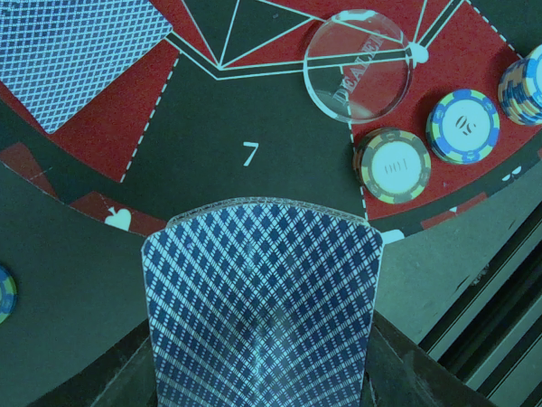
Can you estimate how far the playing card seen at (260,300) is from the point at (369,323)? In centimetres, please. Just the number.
2.5

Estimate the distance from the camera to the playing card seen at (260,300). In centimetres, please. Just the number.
8.3

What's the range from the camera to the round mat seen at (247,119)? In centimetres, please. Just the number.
19.5

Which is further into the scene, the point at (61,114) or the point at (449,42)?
point at (449,42)

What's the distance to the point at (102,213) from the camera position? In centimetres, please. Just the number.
19.0

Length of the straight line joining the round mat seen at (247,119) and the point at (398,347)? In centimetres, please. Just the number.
15.3

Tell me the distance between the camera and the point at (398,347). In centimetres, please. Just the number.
6.7

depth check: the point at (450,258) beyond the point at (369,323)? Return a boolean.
True

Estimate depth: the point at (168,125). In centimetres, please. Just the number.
19.1

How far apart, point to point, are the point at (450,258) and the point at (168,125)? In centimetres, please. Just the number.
18.3

